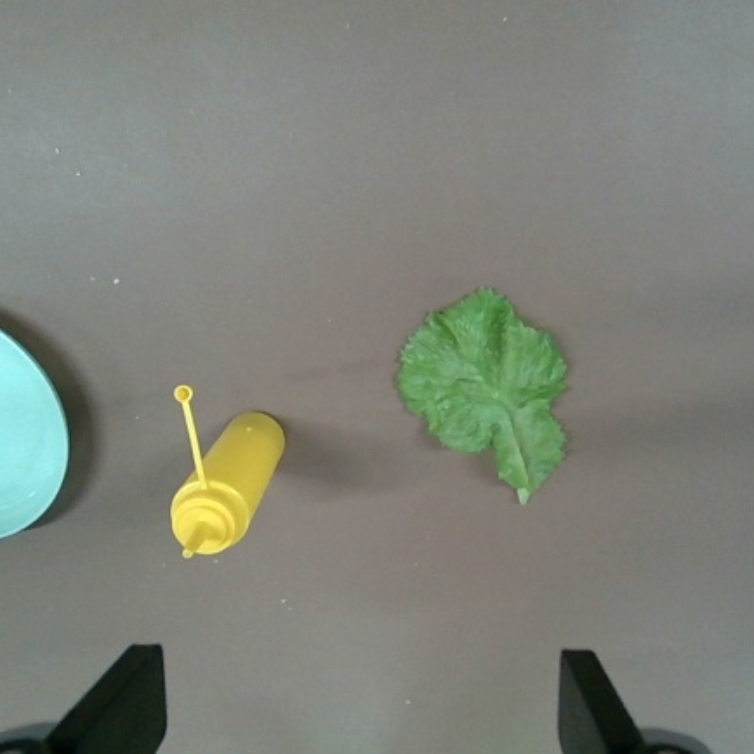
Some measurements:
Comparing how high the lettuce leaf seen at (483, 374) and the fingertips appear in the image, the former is higher.
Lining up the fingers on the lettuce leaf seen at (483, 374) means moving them 6.7 cm to the right and 5.4 cm up.
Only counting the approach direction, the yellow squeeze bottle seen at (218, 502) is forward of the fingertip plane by 22.9 cm.
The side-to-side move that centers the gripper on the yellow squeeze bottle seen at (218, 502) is 10.0 cm to the left.
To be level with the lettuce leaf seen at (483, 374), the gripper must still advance 34.6 cm.
